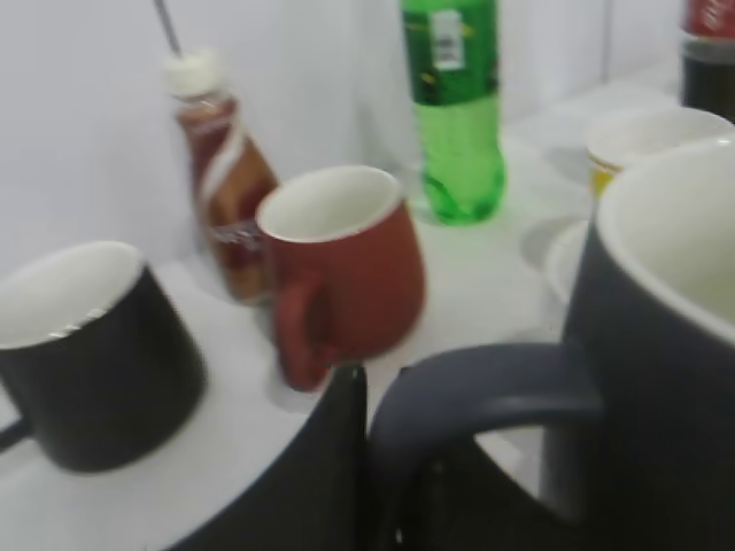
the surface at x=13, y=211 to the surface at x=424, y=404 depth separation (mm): 298
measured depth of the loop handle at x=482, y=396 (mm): 76
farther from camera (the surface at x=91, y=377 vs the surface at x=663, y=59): surface at x=663, y=59
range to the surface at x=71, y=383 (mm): 255
